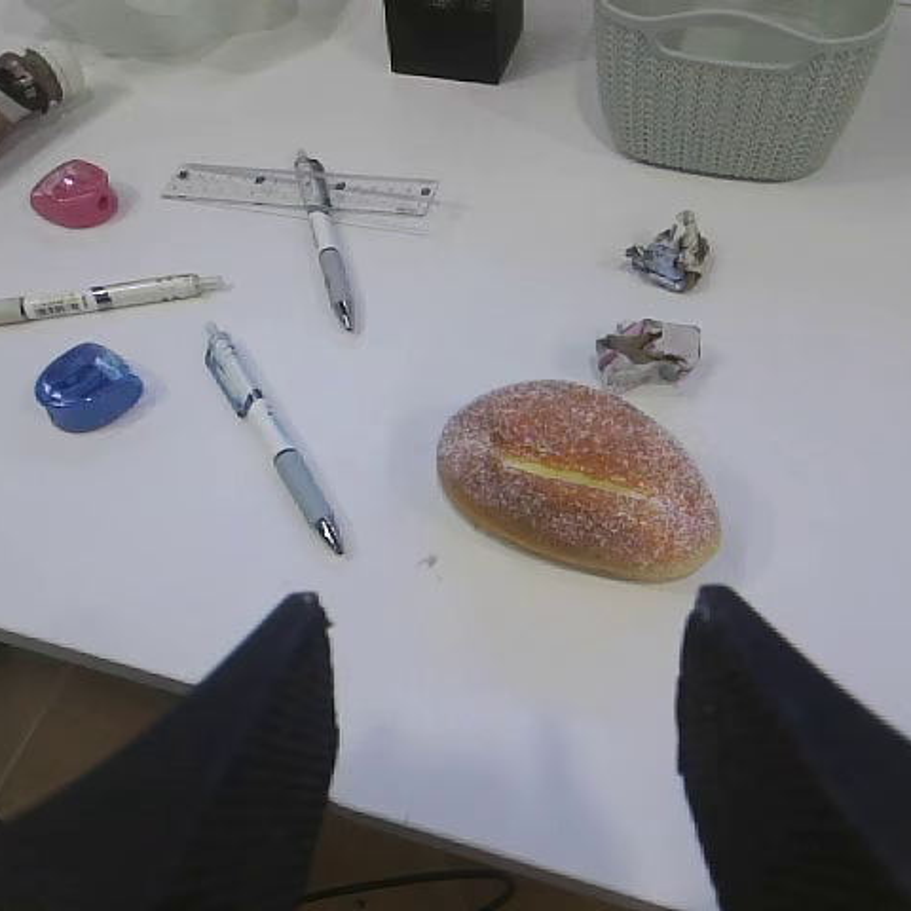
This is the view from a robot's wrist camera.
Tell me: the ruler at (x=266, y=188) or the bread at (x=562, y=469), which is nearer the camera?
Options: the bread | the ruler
the bread
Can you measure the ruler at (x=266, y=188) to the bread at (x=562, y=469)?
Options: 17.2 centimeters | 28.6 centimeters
28.6 centimeters
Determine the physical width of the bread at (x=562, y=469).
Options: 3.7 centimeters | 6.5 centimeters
6.5 centimeters
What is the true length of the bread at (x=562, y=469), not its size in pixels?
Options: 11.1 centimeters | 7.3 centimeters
11.1 centimeters
